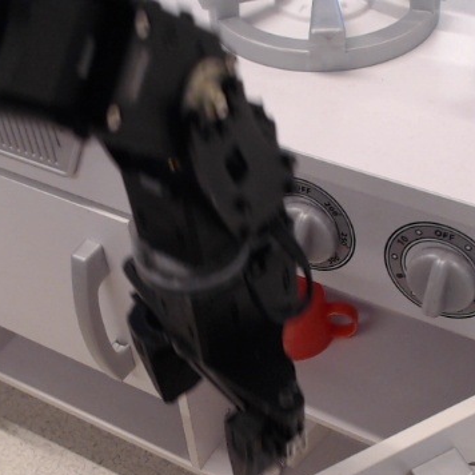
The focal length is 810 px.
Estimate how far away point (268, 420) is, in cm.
29.0
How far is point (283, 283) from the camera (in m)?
0.288
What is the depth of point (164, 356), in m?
0.338
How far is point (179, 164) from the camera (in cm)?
24.2
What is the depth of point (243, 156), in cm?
22.2
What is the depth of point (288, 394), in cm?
28.4
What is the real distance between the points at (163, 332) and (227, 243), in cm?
8.6
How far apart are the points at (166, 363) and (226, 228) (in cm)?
12.0
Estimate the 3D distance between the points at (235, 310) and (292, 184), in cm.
5.0
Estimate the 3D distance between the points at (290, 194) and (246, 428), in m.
0.089
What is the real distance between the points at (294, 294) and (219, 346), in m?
0.035
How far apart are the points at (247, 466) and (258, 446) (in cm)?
1.4
